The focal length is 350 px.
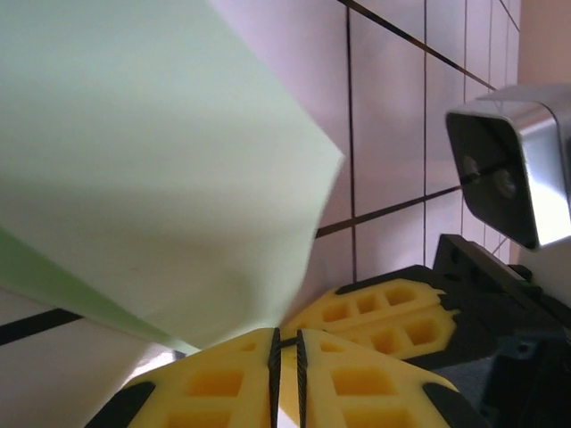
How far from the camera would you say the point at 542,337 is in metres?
0.098

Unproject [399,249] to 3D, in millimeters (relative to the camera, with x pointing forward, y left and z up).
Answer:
(217, -71, -20)

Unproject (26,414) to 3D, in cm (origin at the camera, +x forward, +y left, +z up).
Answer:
(7.3, 5.4, -4.1)

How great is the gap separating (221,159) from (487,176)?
85mm

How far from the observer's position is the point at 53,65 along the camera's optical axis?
7.2 cm

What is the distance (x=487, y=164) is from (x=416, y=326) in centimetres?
5.6

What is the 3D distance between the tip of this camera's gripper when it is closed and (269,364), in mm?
22

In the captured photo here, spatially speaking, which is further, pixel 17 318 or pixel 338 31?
pixel 338 31

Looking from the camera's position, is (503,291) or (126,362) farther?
(503,291)

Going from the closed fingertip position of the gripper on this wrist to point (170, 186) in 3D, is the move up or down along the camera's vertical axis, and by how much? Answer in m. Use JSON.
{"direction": "up", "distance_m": 0.042}

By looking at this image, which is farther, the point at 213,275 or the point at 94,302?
the point at 213,275

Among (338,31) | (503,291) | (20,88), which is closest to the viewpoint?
(20,88)

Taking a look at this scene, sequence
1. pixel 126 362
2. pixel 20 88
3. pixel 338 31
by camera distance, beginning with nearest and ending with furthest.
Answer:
pixel 20 88
pixel 126 362
pixel 338 31

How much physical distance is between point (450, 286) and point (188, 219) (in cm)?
9.4

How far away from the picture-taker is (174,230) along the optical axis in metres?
0.096

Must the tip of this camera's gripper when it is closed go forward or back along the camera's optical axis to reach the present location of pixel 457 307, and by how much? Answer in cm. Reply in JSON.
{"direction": "forward", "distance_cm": 2.0}

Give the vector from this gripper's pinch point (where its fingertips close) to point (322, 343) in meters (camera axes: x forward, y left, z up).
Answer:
(-0.013, -0.007, 0.005)

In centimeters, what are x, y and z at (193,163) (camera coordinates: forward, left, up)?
(10.0, 2.6, 1.5)

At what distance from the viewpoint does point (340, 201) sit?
0.162 meters

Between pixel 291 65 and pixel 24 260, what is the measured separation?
0.104 meters

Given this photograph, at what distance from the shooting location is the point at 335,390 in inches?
2.44

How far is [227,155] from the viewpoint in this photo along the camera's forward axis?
109 mm

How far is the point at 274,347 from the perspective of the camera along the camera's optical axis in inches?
3.14

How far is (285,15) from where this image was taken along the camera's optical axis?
0.126 metres

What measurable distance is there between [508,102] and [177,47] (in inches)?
3.66

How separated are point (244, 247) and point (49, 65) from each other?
0.232 feet

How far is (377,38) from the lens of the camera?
181mm
